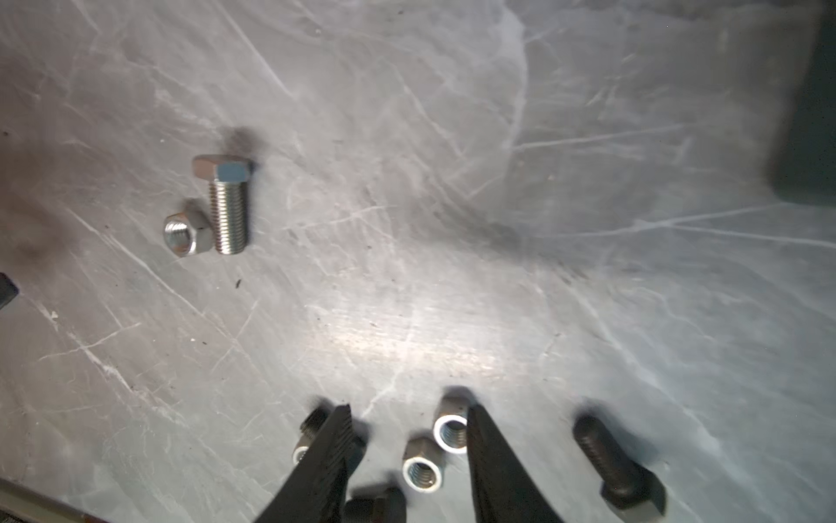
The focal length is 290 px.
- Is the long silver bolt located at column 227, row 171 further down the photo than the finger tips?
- No.
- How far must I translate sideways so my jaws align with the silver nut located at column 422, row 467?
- 1.0cm right.
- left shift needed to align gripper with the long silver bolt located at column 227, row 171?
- Yes.
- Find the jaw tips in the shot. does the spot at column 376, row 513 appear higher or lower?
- Lower.
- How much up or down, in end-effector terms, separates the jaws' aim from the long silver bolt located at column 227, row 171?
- 5.6cm up.
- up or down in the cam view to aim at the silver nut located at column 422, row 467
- Down.
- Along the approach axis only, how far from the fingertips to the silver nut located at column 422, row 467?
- Approximately 4.0cm.
